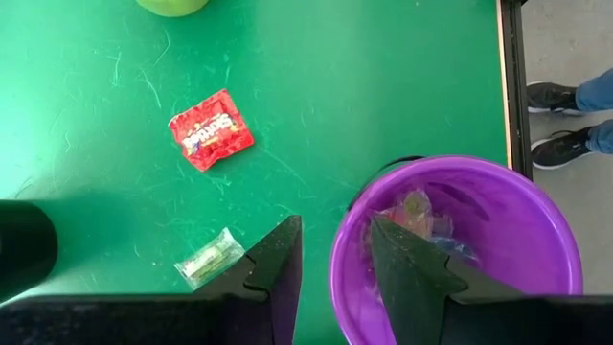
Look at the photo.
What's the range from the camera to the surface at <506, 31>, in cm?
Somewhere near 33.9 cm.
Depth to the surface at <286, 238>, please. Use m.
I'd estimate 0.086 m.
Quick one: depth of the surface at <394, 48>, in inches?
About 13.6 in from the camera.
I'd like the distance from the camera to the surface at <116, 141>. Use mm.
Roughly 368 mm.
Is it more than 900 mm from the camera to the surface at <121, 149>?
No
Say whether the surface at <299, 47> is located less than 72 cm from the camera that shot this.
Yes
